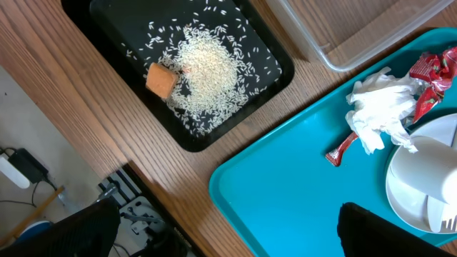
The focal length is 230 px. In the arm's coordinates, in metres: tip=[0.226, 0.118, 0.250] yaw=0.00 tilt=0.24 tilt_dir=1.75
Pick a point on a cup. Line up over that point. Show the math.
Cup: pixel (424, 168)
Going straight down, the gripper lands at: (236, 113)
Gap right in the picture ≈ 0.240 m
Gap up in the picture ≈ -0.056 m
Picture right, in the arm's axes = (cos(yaw), sin(yaw)) = (cos(0.00), sin(0.00)) = (1.000, 0.000)
Picture up, in the arm's axes = (-sin(yaw), cos(yaw)) = (0.000, 1.000)
Move = gap right × picture right + gap up × picture up = 0.240 × (1.000, 0.000) + (-0.056) × (0.000, 1.000) = (0.240, -0.056) m
Target = tip + move = (0.226, 0.118) + (0.240, -0.056) = (0.466, 0.062) m
Length of the move = √(0.240² + (-0.056)²) = 0.246 m
Lined up to begin with (within 0.02 m)? 0.246 ≥ 0.02, so no
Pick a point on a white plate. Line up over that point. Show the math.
White plate: pixel (407, 198)
Going straight down, the gripper lands at: (236, 113)
Gap right in the picture ≈ 0.267 m
Gap up in the picture ≈ -0.127 m
Picture right, in the arm's axes = (cos(yaw), sin(yaw)) = (cos(0.00), sin(0.00)) = (1.000, 0.000)
Picture up, in the arm's axes = (-sin(yaw), cos(yaw)) = (0.000, 1.000)
Move = gap right × picture right + gap up × picture up = 0.267 × (1.000, 0.000) + (-0.127) × (0.000, 1.000) = (0.267, -0.127) m
Target = tip + move = (0.226, 0.118) + (0.267, -0.127) = (0.493, -0.009) m
Length of the move = √(0.267² + (-0.127)²) = 0.296 m
Lined up to begin with (within 0.02 m)? 0.296 ≥ 0.02, so no
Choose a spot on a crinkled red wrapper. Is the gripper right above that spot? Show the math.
Crinkled red wrapper: pixel (433, 68)
Going straight down, the gripper lands at: (236, 113)
Gap right in the picture ≈ 0.229 m
Gap up in the picture ≈ 0.066 m
Picture right, in the arm's axes = (cos(yaw), sin(yaw)) = (cos(0.00), sin(0.00)) = (1.000, 0.000)
Picture up, in the arm's axes = (-sin(yaw), cos(yaw)) = (0.000, 1.000)
Move = gap right × picture right + gap up × picture up = 0.229 × (1.000, 0.000) + 0.066 × (0.000, 1.000) = (0.229, 0.066) m
Target = tip + move = (0.226, 0.118) + (0.229, 0.066) = (0.455, 0.184) m
Length of the move = √(0.229² + 0.066²) = 0.238 m
Lined up (within 0.02 m)? 0.238 ≥ 0.02, so no
